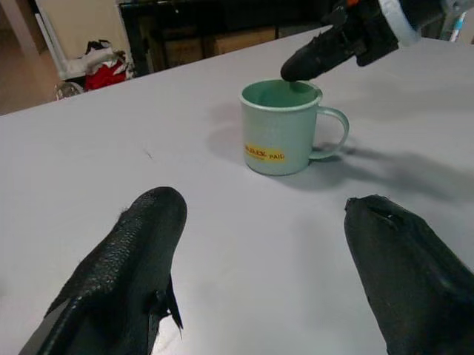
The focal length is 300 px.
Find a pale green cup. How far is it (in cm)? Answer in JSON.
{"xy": [280, 110], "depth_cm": 26.4}
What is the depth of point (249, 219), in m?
0.269
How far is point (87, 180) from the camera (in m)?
0.328
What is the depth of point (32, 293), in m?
0.222
